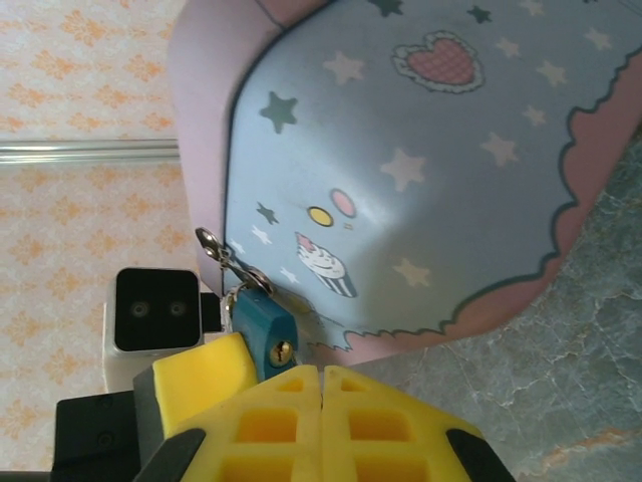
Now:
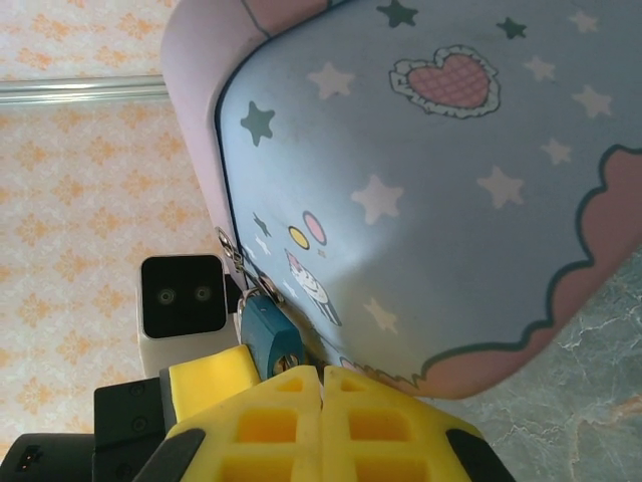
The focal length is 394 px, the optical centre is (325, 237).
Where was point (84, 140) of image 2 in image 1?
[49, 199]
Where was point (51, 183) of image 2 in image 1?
[9, 242]
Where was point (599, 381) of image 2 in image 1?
[530, 435]
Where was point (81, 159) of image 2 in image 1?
[44, 218]
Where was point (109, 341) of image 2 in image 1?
hidden
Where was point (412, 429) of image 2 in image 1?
on the gripper
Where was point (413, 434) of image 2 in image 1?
on the gripper
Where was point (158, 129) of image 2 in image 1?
[127, 190]
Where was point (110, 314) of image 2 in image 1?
[62, 381]
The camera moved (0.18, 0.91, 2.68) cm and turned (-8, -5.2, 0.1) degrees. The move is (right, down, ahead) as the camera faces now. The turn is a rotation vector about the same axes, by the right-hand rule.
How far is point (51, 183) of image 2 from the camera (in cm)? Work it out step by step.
Match in image 1: (9, 242)
Lens distortion: small
With the camera's turn undone = (9, 242) rotated by (8, 5.2, -0.1) degrees = (62, 189)
Disparity in x = 62 − 51 = 11 px
Pixels from centre = 62 − 325 = -263 px
Depth = (focal length × move right − pixels from centre × move ahead) ÷ disparity = (394 × 0.18 − (-263) × 2.68) ÷ 11 = (70.92 − (-704.84)) ÷ 11 = 775.76 ÷ 11 = 70.5 cm
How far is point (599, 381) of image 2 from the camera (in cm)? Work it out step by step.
Match in image 1: (530, 435)
Lens distortion: small
With the camera's turn undone = (530, 435) rotated by (8, 5.2, -0.1) degrees = (564, 378)
Disparity in x = 564 − 599 = -35 px
Pixels from centre = 564 − 325 = 239 px
Depth = (focal length × move right − pixels from centre × move ahead) ÷ disparity = (394 × 0.18 − 239 × 2.68) ÷ (-35) = (70.92 − 640.52) ÷ (-35) = -569.6 ÷ (-35) = 16.3 cm
